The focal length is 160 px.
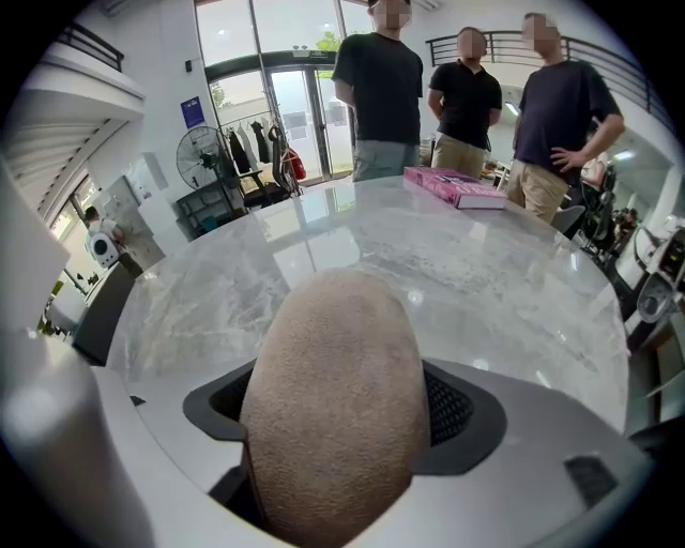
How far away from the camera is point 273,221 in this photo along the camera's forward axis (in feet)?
0.929

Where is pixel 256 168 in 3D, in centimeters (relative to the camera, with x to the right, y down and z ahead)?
(-124.4, -161.1, 196.3)

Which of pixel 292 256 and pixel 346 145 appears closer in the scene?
pixel 292 256

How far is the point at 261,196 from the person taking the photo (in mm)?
1515

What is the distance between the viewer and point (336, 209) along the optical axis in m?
0.285

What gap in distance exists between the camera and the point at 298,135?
2.299m

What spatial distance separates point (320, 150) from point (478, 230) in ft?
11.315

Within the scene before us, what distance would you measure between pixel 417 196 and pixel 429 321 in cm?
29.0

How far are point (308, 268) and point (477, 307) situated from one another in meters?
0.177

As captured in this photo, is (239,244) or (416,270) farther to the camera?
(239,244)

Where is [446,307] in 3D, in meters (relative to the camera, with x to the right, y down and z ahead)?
(0.094, 0.027, 0.127)

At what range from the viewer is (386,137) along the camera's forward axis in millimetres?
605

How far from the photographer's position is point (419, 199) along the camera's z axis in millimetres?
289

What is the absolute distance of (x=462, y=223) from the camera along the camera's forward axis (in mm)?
219

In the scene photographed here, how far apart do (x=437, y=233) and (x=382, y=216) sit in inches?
3.52

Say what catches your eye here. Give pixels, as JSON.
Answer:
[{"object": "glasses case", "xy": [333, 407]}]

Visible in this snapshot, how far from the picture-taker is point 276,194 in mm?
1577

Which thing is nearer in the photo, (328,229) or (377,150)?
(328,229)
